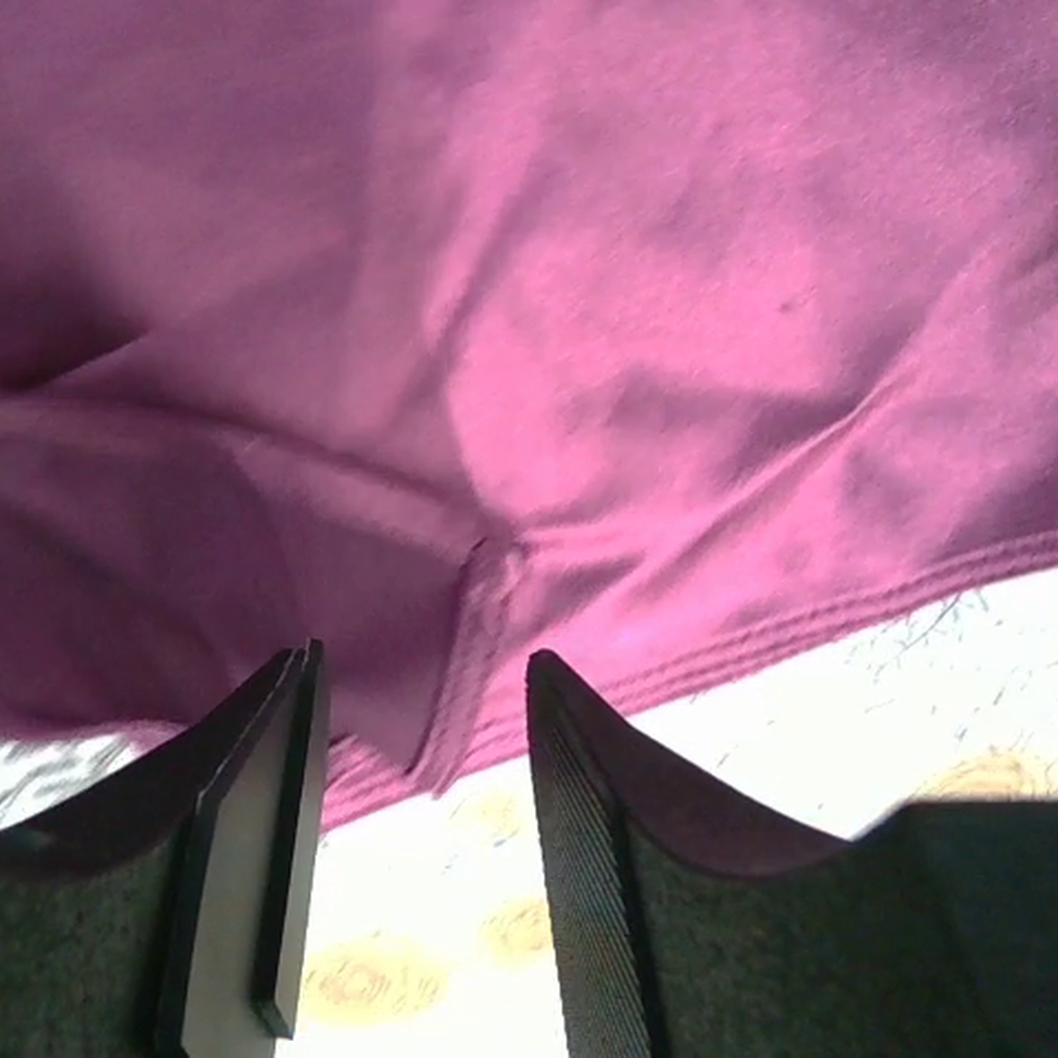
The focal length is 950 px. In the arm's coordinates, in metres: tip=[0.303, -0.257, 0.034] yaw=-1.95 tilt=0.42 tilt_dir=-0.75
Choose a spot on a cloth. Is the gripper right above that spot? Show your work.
Cloth: at (439, 331)
Spot straight below the gripper: (412, 627)
Gap right in the picture ≈ 0.006 m
Gap up in the picture ≈ 0.047 m
Picture right, in the arm's axes = (cos(yaw), sin(yaw)) = (cos(-1.95), sin(-1.95)) = (-0.370, -0.929)
Picture up, in the arm's axes = (-sin(yaw), cos(yaw)) = (0.929, -0.370)
Move = gap right * picture right + gap up * picture up = 0.006 * (-0.370, -0.929) + 0.047 * (0.929, -0.370) = (0.041, -0.023) m
New position = tip + move = (0.303, -0.257) + (0.041, -0.023) = (0.344, -0.280) m
Distance to move = sqrt(0.041^2 + (-0.023)^2) = 0.047 m
Lined up (within 0.02 m)? 0.047 >= 0.02, so no
